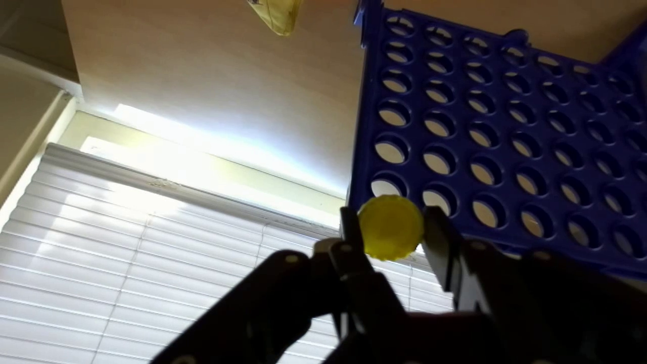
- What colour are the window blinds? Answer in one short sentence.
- The window blinds are white.
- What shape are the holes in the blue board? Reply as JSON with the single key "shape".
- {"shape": "round"}
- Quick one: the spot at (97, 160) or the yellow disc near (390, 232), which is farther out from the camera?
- The spot at (97, 160)
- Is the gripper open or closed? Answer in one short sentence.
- The gripper is closed on a yellow piece.
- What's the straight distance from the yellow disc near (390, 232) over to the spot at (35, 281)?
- 58 cm
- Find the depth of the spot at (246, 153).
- 68 cm
